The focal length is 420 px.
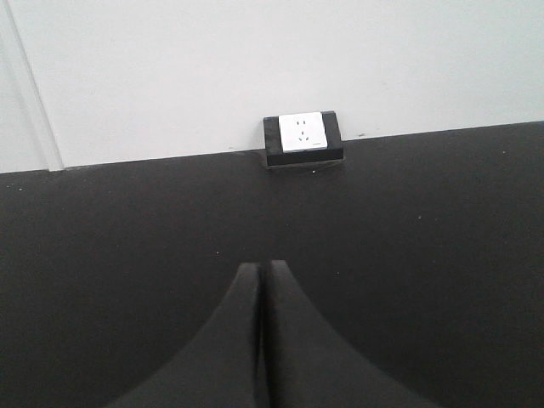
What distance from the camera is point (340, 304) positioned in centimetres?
46.3

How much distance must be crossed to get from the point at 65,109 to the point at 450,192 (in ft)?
2.297

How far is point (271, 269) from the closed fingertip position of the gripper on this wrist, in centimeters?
0.7

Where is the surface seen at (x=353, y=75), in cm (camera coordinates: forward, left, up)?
(79.6, -17.4, 20.8)

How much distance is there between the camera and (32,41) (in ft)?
2.446

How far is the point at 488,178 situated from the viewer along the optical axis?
2.210ft

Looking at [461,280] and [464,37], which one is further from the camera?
[464,37]

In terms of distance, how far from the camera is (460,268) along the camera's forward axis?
49.9 centimetres

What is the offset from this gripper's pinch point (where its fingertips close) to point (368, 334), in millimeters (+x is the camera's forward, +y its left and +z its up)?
(303, -107, -120)

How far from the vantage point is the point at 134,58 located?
0.767m

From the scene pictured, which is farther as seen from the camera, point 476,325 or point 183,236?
point 183,236

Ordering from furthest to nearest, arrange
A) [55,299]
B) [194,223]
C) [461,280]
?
1. [194,223]
2. [55,299]
3. [461,280]

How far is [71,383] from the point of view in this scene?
0.403 m

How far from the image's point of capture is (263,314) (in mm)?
102

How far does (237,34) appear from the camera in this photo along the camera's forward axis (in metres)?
0.754

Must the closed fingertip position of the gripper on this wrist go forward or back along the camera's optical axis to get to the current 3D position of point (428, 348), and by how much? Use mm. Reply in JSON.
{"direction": "forward", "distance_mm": 283}

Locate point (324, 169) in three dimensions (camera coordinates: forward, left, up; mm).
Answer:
(750, -113, 28)

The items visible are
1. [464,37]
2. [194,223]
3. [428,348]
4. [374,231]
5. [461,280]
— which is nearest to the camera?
[428,348]

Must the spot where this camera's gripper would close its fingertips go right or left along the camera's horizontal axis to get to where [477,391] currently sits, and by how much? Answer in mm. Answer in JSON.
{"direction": "right", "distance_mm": 185}

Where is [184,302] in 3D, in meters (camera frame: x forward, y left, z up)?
(0.487, 0.088, -0.135)

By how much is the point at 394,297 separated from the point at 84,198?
1.763 feet

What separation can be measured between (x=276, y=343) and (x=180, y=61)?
751 millimetres

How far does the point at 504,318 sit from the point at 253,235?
312 millimetres

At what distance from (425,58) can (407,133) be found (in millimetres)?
150

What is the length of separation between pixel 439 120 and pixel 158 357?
0.696 m

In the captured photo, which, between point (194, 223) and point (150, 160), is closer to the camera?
point (194, 223)

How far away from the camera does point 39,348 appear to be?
444mm
